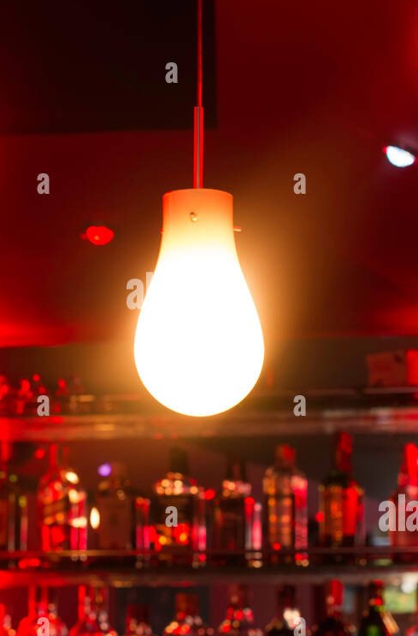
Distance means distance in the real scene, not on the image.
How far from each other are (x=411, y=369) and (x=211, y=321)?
6.32 ft

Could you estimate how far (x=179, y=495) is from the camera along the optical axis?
3318mm

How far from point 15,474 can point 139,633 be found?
510 millimetres

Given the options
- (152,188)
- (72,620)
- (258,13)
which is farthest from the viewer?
(72,620)

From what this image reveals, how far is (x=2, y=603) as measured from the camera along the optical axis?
338 centimetres

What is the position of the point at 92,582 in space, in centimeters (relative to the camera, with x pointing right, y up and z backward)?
(-28, -65, -335)

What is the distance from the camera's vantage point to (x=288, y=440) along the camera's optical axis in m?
3.41

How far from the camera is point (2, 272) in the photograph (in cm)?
326

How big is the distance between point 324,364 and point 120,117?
3.67ft

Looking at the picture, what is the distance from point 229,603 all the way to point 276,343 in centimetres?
66

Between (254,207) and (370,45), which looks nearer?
(370,45)

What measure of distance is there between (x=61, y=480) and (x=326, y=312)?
0.79 m

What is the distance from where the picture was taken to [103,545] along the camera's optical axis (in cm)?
329

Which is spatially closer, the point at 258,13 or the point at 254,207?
the point at 258,13

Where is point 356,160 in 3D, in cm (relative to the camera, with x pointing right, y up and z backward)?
(29, 31, -272)

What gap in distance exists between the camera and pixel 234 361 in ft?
4.75

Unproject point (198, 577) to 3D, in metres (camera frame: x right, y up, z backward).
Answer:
(-0.02, -0.62, -3.27)

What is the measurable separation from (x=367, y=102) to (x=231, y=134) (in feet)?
0.93

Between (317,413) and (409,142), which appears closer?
(409,142)

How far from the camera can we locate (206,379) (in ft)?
4.74

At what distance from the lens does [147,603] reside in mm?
3373

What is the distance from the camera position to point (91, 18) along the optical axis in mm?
2422

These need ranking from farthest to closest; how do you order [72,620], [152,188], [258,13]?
[72,620], [152,188], [258,13]
